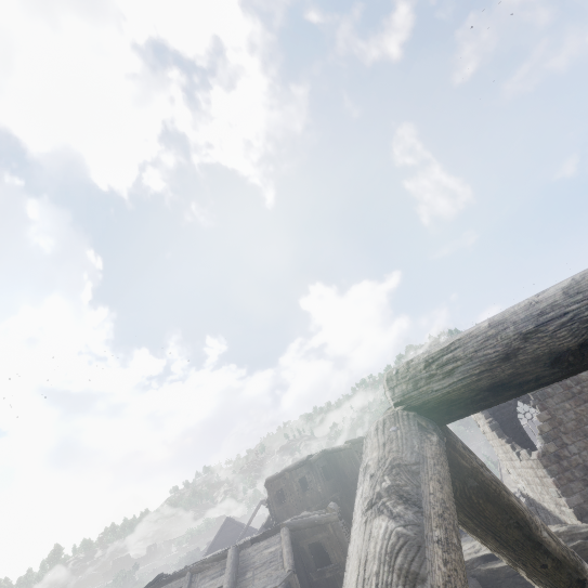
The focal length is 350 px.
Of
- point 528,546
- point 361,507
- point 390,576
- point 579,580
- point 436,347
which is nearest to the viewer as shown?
point 390,576

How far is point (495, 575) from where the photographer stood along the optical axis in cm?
1467

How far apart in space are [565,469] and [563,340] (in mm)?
20102

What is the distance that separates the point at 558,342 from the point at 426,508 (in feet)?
3.33

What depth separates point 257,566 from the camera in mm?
14623

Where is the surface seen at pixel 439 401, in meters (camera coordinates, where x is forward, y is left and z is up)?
(2.04, -0.84, -0.62)

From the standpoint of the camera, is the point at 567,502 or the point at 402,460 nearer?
the point at 402,460

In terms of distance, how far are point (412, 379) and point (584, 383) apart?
21138mm

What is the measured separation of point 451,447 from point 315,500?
26122 millimetres

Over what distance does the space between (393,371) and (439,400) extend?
352mm

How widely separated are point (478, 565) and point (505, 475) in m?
31.1

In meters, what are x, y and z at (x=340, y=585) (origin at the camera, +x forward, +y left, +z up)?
(15.10, -1.98, -12.32)

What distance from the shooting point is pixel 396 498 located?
1.54 metres

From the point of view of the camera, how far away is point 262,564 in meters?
14.6

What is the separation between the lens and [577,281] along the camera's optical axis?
1.76 m

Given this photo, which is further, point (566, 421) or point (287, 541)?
point (566, 421)

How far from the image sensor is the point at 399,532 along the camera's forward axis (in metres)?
1.39

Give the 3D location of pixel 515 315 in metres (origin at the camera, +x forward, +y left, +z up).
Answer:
(1.89, -1.21, -0.12)

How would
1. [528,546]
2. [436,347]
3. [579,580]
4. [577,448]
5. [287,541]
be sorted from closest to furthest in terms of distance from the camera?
[436,347]
[528,546]
[579,580]
[287,541]
[577,448]

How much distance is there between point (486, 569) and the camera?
14.9 metres

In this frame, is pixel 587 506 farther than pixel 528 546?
Yes

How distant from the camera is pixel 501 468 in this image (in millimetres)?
40155

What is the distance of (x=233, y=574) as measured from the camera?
47.2ft
